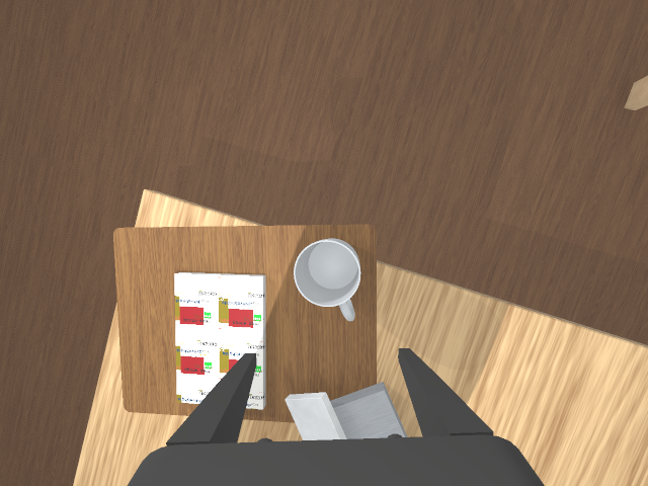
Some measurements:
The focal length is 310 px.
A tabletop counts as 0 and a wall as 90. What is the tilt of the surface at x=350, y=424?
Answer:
Approximately 0°.
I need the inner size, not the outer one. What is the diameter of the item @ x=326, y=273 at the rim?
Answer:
Approximately 7.6 cm.
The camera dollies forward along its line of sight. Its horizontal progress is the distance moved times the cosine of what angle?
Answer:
Approximately 82°.
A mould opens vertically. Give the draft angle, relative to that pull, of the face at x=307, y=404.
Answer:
Approximately 63°.
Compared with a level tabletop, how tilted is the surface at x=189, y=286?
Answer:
Approximately 0°.
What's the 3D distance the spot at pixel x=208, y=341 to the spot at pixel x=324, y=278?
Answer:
Approximately 19.9 cm.
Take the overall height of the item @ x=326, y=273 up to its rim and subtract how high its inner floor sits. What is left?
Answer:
Approximately 7.9 cm.
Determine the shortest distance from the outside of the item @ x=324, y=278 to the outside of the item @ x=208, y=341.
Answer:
Approximately 6.3 cm.
